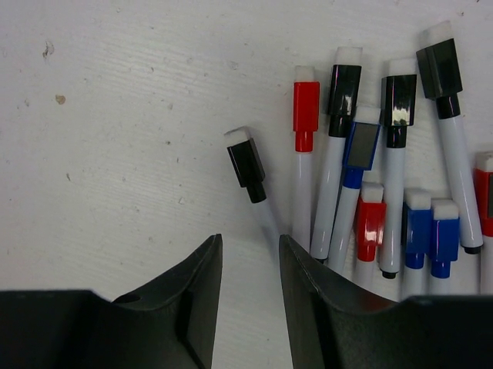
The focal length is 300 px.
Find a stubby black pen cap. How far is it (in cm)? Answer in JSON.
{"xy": [437, 57], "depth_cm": 13.0}
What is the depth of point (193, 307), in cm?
7.8
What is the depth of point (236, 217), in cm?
17.8
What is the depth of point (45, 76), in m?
0.176
